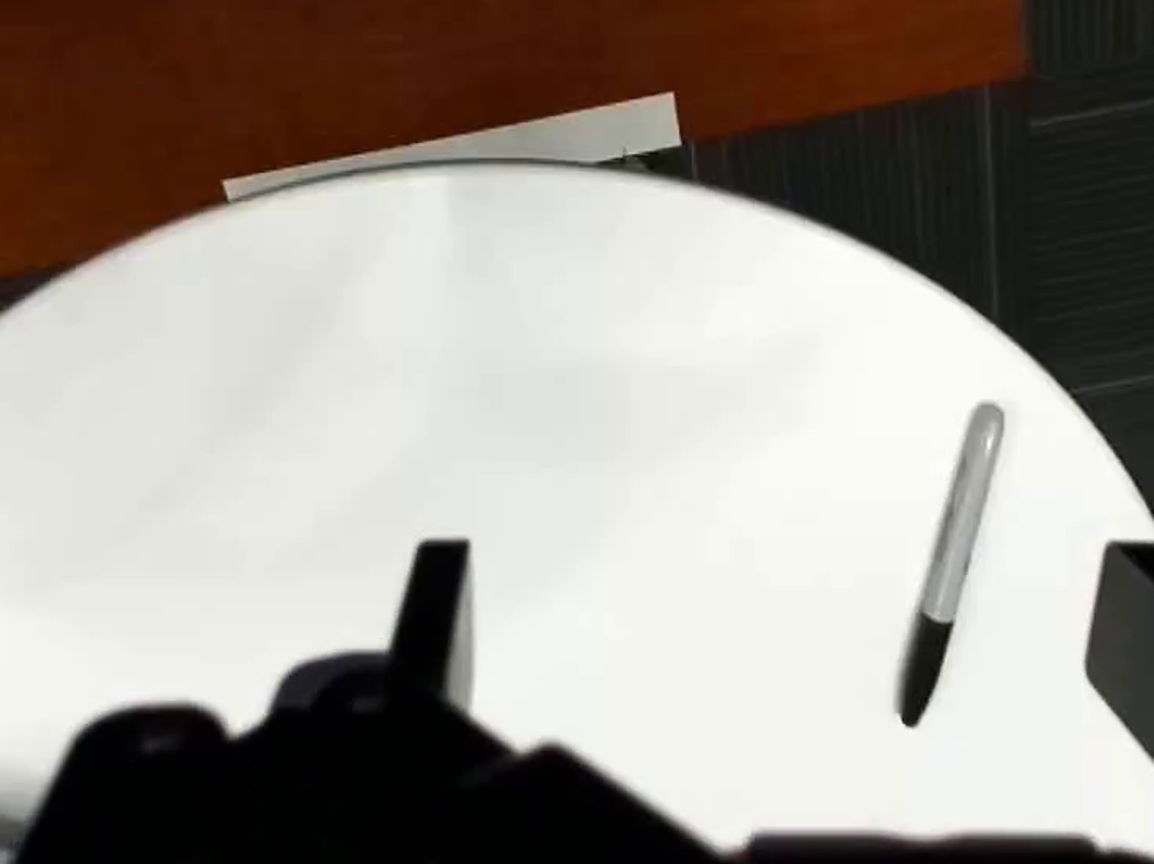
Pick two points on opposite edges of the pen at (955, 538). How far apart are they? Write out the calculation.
Real size ≈ 13.4 cm
Edge pixels: (906, 726), (991, 402)
Size in the image = √((991 - 906)² + (726 - 402)²) = 335 px
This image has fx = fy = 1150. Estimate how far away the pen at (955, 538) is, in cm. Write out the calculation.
Distance from the camera = focal length × real size / size in the image = 1150 × 13.4 / 335 = 46.0 cm
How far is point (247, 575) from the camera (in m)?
0.43
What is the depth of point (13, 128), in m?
1.03
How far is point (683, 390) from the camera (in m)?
0.41
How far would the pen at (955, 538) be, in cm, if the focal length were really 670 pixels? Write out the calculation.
Distance from the camera = focal length × real size / size in the image = 670 × 13.4 / 335 = 26.8 cm
